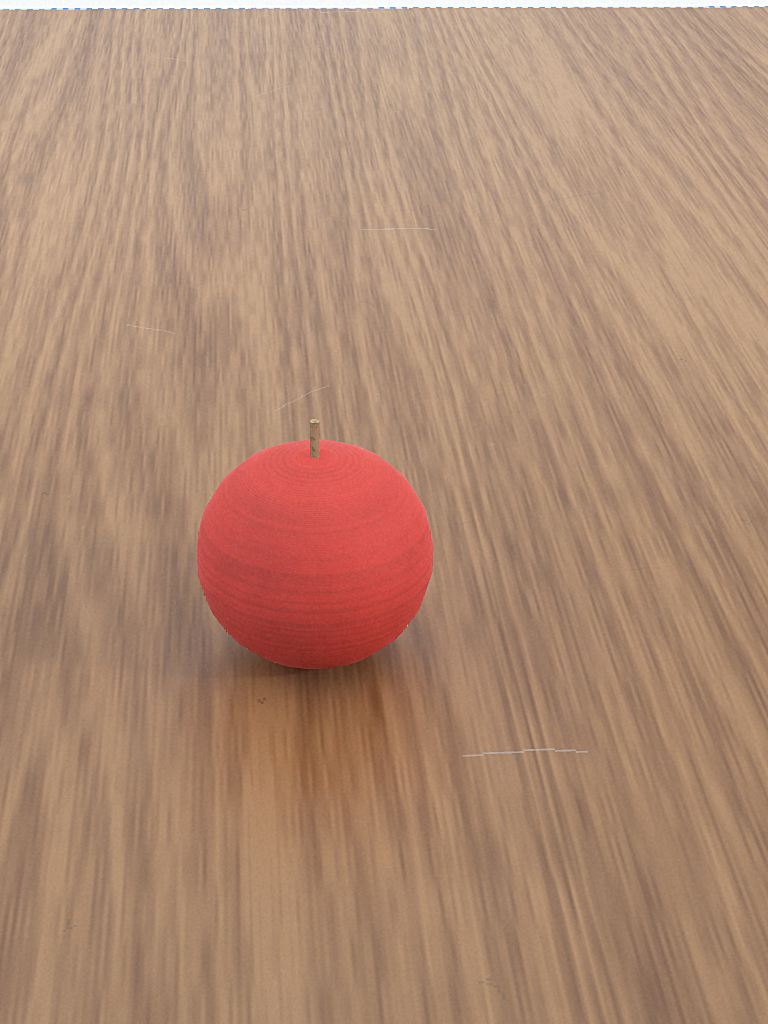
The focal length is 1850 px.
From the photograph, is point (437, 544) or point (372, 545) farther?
point (437, 544)

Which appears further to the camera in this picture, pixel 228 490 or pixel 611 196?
pixel 611 196

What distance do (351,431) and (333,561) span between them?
16.5cm

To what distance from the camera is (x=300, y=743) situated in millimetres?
467

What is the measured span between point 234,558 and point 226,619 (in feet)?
0.06

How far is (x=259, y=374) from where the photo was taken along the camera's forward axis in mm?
661

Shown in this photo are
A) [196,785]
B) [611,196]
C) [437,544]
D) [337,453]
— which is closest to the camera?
[196,785]

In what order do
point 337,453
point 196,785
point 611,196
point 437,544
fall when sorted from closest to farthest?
point 196,785, point 337,453, point 437,544, point 611,196

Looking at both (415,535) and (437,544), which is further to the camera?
(437,544)

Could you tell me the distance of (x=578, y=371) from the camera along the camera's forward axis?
26.27 inches

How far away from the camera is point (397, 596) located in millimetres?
473

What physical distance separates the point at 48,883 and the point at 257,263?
38.5 centimetres

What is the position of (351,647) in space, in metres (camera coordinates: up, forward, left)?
(-0.035, 0.475, 0.008)

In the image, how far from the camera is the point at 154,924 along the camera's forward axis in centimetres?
40.7

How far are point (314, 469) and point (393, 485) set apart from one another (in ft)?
0.07

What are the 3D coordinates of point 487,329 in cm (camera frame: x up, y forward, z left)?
(6.9, 70.0, -3.9)

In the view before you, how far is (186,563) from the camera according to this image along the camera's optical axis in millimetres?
544

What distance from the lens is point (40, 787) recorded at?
449 mm

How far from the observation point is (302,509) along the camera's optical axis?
46.4 cm

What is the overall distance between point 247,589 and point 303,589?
1.5 cm

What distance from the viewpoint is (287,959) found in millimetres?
398

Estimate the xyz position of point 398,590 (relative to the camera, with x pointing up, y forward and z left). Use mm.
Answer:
(-20, 472, -4)

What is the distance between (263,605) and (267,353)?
0.23 m
